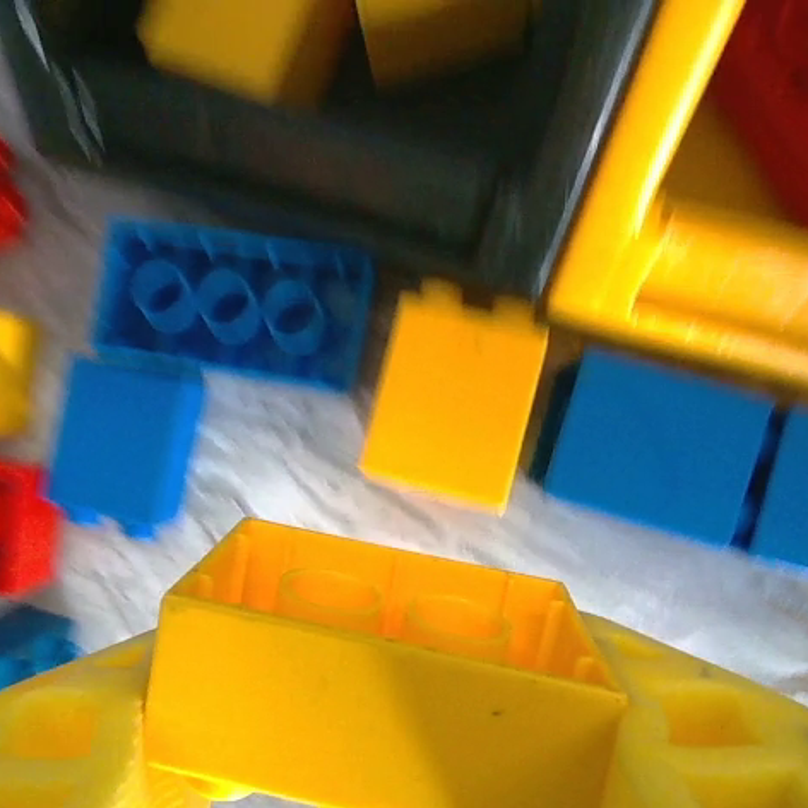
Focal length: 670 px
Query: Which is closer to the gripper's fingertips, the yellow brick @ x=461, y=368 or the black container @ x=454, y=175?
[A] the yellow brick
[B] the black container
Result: A
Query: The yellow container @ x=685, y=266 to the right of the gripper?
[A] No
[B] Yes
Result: B
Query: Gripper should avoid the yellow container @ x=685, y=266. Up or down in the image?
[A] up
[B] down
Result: B
